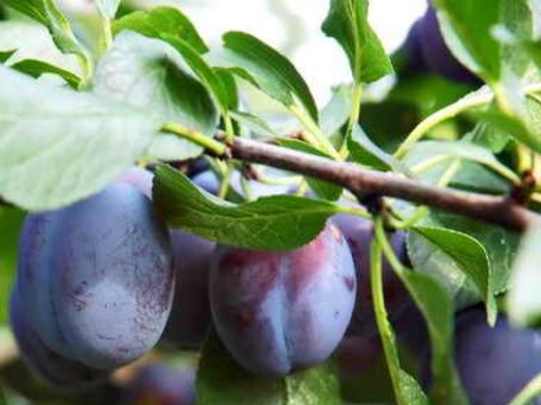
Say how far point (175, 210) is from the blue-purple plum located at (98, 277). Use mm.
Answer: Roughly 29 millimetres.
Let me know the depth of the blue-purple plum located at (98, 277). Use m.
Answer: About 0.519 metres.
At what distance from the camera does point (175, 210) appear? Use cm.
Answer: 52.7 centimetres from the camera.
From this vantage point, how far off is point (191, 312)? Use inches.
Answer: The depth is 22.7 inches.
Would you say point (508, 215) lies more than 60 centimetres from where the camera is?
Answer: No
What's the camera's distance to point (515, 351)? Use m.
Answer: I'd say 0.622 metres.
